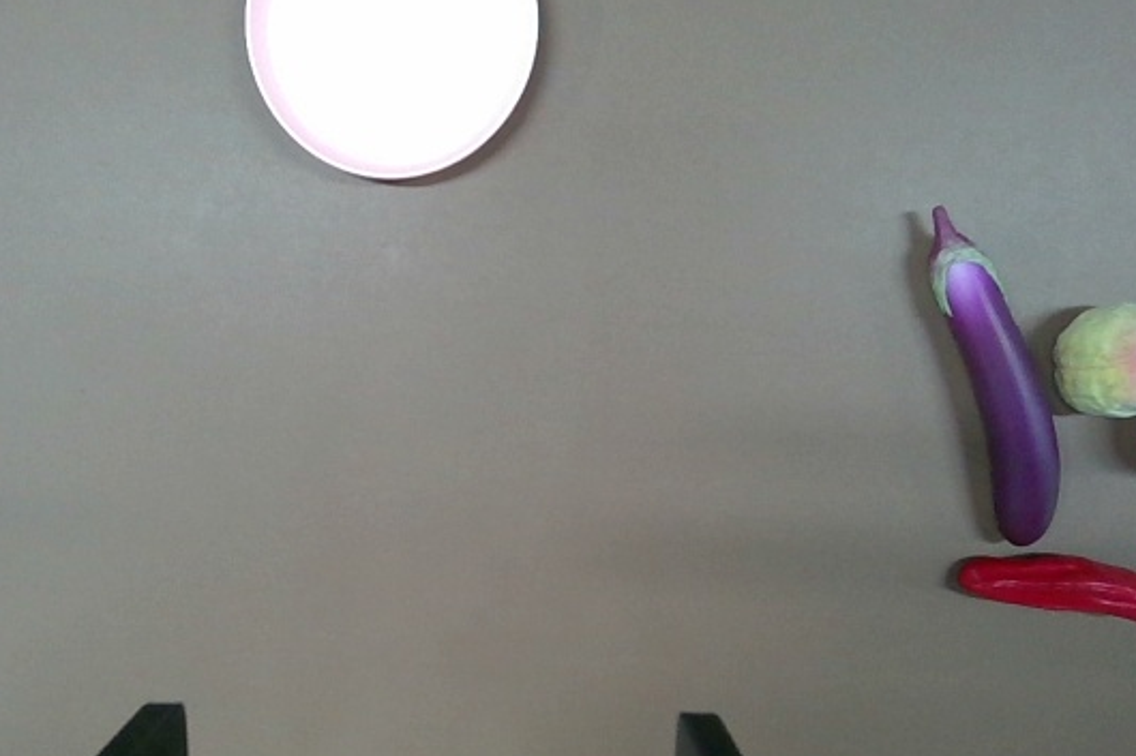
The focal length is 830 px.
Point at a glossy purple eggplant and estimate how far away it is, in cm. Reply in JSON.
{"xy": [1008, 392], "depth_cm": 56.2}
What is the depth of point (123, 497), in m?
0.654
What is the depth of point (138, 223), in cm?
61.4
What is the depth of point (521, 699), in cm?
66.4
